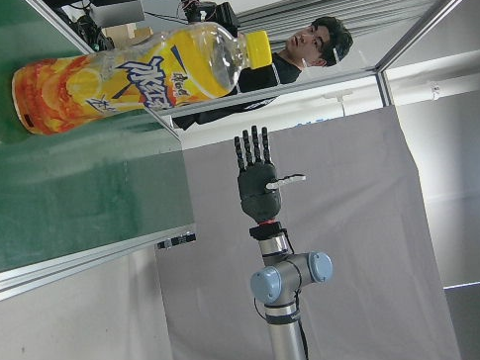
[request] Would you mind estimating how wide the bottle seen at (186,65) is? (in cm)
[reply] 5.4cm.
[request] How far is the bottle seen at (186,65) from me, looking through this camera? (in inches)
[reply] 13.9in.
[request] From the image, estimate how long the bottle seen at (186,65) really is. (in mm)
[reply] 217mm.
